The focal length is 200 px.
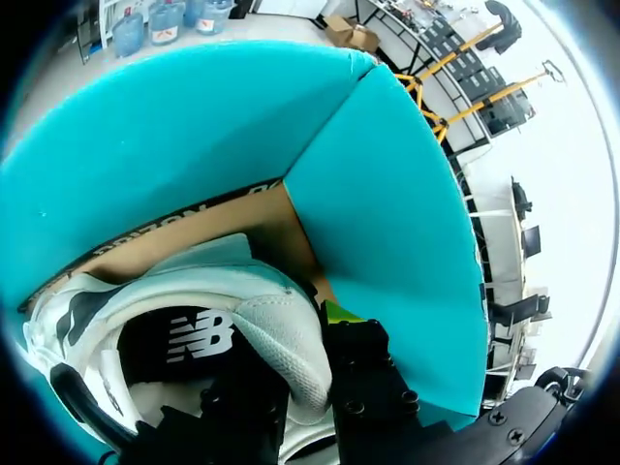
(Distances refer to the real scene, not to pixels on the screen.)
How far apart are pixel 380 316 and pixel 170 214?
182 mm

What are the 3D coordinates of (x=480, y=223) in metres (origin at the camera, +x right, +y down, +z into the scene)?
(2.164, -0.067, 1.988)

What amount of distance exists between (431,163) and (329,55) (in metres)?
0.06

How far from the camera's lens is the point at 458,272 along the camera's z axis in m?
0.08

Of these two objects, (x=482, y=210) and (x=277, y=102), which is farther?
(x=482, y=210)

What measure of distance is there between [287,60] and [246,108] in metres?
0.03

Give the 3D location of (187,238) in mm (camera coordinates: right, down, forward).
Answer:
(-105, 9, 150)

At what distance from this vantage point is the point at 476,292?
76mm

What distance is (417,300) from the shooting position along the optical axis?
0.368 feet

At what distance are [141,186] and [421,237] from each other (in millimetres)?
147

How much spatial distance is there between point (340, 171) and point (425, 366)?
16.6 centimetres

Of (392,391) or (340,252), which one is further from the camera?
(340,252)

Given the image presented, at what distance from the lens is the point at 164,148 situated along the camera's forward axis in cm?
6.4

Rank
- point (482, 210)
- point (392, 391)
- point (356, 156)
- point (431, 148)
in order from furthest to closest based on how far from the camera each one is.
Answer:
1. point (482, 210)
2. point (356, 156)
3. point (431, 148)
4. point (392, 391)

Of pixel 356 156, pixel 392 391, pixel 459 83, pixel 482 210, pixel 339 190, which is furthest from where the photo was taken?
pixel 482 210

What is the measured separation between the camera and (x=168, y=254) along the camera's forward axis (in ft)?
0.46

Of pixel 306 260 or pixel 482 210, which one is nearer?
pixel 306 260

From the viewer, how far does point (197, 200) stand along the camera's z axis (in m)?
0.13

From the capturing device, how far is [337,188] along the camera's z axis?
135 mm

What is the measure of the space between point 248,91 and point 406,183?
82 mm

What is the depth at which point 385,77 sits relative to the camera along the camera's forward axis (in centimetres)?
7.2

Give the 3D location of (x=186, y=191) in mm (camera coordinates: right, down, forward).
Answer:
(-78, -23, 110)

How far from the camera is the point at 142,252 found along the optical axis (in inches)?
5.11
